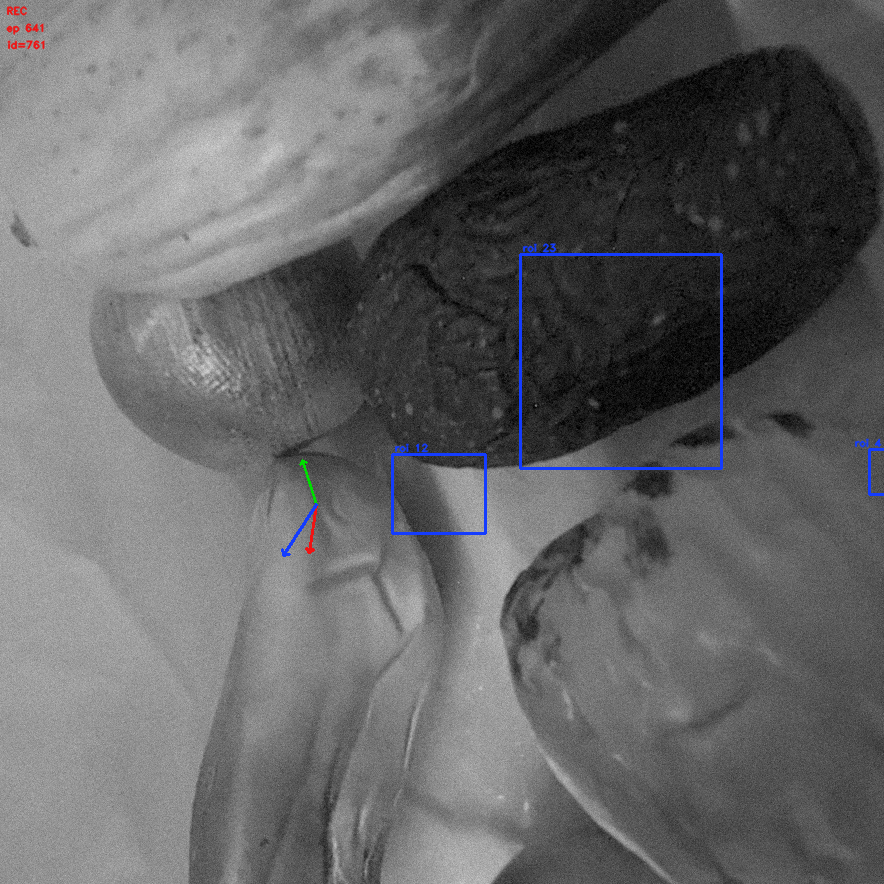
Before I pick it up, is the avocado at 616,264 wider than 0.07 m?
No
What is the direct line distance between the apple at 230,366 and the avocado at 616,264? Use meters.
0.075 m
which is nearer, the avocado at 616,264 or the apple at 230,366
The avocado
